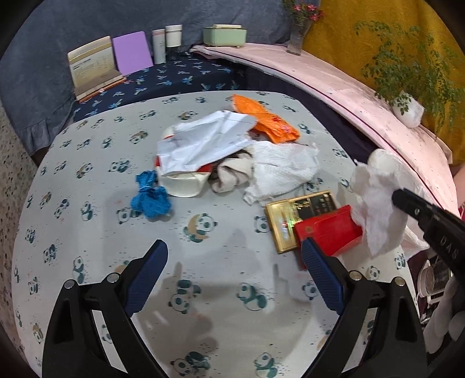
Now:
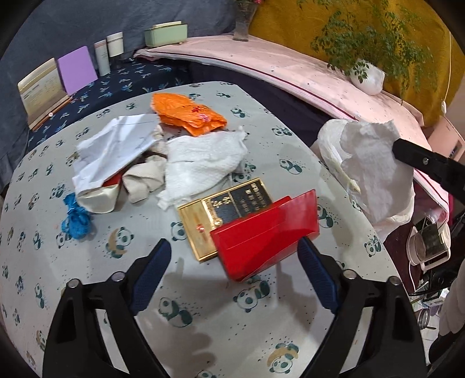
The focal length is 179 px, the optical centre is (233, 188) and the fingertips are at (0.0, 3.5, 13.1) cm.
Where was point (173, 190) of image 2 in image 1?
[261, 188]
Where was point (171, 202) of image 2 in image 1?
[258, 198]
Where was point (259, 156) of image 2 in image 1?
[324, 172]
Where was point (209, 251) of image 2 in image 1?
[290, 245]
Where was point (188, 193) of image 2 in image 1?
[273, 193]
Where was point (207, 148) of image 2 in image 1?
[286, 156]
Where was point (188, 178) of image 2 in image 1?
[272, 180]
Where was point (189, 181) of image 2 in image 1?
[273, 182]
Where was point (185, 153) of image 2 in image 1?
[271, 157]
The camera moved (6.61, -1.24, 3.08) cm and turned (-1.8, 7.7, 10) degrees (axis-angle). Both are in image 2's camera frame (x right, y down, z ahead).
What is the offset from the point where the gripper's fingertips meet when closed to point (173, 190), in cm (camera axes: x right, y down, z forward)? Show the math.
In image 1: (261, 188)
Lens distortion: small
Corrected for the turn = (261, 188) rotated by (1.8, -7.7, -10) degrees = (236, 180)
Shift in x = 236 - 173 = 63 px
Pixels from centre = 236 - 233 = 3 px
Depth = (focal length * move right - pixels from centre * move ahead) / shift = (179 * 6.61 - 3 * 3.08) / 63 = (1183.19 - 9.24) / 63 = 1173.95 / 63 = 18.6 cm
Right of the camera ~ -6.4 cm
Down from the camera ~ 0.2 cm
From the fingertips = (right, down, depth) - fingertips = (-6.4, 0.2, 18.6) - (0.0, 3.5, 13.1) = (-6.4, -3.3, 5.5) cm
Between the fingers? no
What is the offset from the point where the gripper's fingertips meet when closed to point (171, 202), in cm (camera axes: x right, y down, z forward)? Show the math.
In image 1: (258, 198)
Lens distortion: small
Corrected for the turn = (258, 198) rotated by (1.8, -7.7, -10) degrees = (235, 190)
Shift in x = 235 - 171 = 64 px
Pixels from centre = 235 - 233 = 2 px
Depth = (focal length * move right - pixels from centre * move ahead) / shift = (179 * 6.61 - 2 * 3.08) / 64 = (1183.19 - 6.16) / 64 = 1177.03 / 64 = 18.4 cm
Right of the camera ~ -6.6 cm
Down from the camera ~ 1.4 cm
From the fingertips = (right, down, depth) - fingertips = (-6.6, 1.4, 18.4) - (0.0, 3.5, 13.1) = (-6.6, -2.1, 5.3) cm
Between the fingers? no
